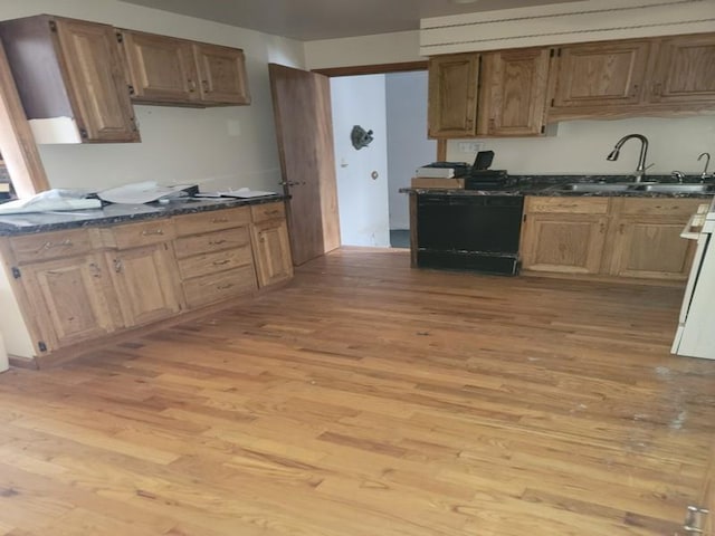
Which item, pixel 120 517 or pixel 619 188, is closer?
pixel 120 517

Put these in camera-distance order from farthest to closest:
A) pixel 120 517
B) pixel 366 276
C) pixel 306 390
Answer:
pixel 366 276 → pixel 306 390 → pixel 120 517

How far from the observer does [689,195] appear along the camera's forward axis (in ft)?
10.1

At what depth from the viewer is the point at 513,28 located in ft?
11.4

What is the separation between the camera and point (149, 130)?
10.8 feet

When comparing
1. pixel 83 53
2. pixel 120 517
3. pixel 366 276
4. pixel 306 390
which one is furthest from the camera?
pixel 366 276

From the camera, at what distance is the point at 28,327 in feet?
7.90

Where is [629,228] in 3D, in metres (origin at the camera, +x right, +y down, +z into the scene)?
(2.13, -0.31, 3.32)

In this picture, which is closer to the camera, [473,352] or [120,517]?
[120,517]

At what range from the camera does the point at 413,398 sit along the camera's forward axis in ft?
6.76

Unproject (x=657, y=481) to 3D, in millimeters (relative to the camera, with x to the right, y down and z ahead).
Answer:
(1068, 762, 1511)

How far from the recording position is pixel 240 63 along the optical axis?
11.4ft

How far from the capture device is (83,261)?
2.55 metres

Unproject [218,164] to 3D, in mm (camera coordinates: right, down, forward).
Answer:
(-1273, -946, 3883)

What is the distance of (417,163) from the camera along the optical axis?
732 cm

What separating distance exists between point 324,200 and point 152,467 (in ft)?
11.7

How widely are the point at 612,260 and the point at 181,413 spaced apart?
10.9 ft

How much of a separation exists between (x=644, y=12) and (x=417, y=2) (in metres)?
1.66

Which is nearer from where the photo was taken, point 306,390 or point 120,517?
point 120,517

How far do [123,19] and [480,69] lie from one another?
280 cm

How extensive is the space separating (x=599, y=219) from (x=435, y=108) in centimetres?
169

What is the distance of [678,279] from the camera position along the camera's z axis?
3.29m

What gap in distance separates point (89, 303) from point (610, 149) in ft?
13.8
